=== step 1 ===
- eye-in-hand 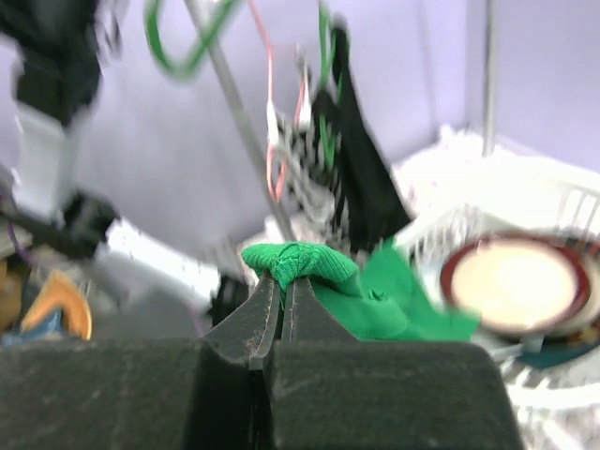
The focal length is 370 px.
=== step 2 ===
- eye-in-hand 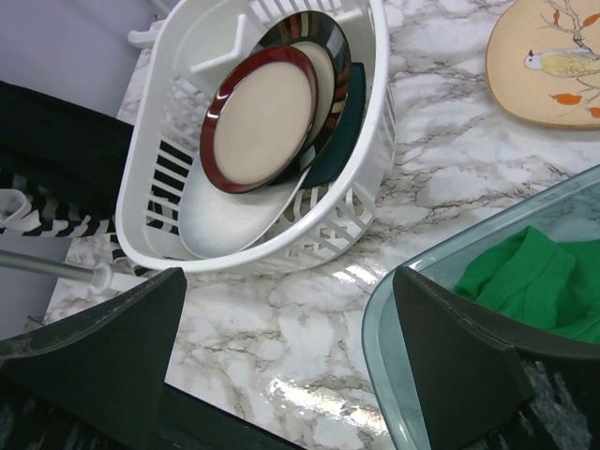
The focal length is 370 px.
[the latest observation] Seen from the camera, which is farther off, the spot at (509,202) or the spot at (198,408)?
I think the spot at (198,408).
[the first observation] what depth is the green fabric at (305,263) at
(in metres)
Depth: 0.125 m.
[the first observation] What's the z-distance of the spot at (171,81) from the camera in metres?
Roughly 0.701 m from the viewpoint.
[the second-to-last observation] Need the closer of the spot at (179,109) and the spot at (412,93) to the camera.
It looks like the spot at (179,109) is nearer.
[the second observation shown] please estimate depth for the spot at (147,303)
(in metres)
The depth is 0.113 m.
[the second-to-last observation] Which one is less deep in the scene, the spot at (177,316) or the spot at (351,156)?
The spot at (351,156), I think.
